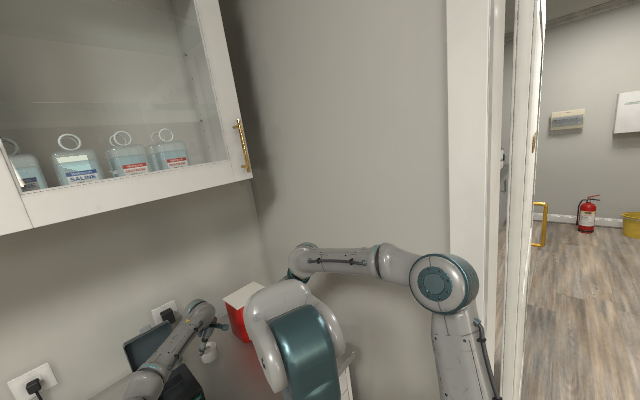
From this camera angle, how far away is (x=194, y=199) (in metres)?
1.06

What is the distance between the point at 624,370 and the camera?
1.58 m

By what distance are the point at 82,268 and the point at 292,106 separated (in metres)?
0.88

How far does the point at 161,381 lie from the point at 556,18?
503.8 centimetres

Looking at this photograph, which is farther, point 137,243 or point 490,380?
point 137,243

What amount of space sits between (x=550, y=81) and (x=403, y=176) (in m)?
4.25

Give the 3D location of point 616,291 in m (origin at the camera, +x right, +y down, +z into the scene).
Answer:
(2.637, 0.814, 2.238)

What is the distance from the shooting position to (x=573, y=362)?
1.67m

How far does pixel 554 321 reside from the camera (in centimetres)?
201.3

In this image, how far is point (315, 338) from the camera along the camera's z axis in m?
0.19

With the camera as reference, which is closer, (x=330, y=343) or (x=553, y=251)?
(x=330, y=343)

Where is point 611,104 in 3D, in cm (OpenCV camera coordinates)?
(359.7, -117.8, 310.5)

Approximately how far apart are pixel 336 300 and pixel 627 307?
2.68 metres

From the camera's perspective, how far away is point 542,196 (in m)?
3.77

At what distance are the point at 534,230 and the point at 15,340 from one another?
191.62 inches

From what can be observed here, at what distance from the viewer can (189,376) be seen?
31.16 inches

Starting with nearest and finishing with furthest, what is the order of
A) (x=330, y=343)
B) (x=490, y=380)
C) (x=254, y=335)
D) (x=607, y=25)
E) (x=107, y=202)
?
(x=330, y=343) < (x=254, y=335) < (x=490, y=380) < (x=107, y=202) < (x=607, y=25)

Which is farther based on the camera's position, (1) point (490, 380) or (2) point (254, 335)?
(1) point (490, 380)

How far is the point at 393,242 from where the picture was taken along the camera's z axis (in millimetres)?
775

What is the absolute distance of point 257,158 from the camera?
1.15m

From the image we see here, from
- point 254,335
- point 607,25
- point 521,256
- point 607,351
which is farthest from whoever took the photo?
point 607,25

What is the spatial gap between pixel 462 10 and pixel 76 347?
1.42m

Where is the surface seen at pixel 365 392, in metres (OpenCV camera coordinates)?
(0.192, 0.811, 1.061)
